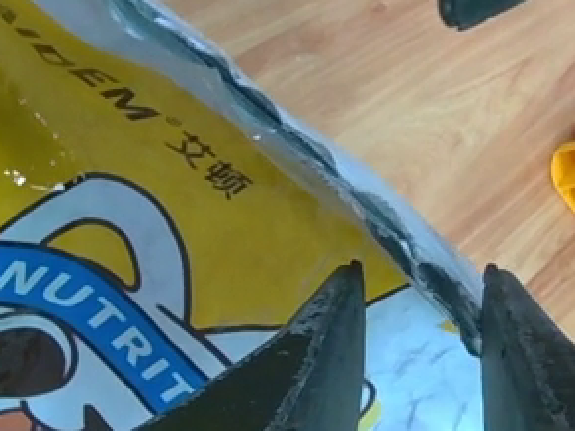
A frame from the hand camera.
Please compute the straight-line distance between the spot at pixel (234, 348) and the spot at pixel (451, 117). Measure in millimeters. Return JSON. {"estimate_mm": 351}
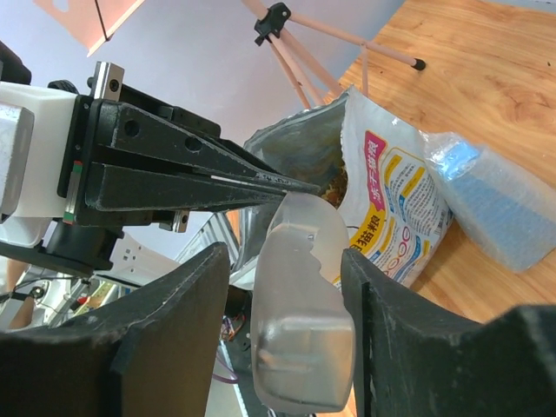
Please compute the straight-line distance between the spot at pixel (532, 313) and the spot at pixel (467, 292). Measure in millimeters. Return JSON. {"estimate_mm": 520}
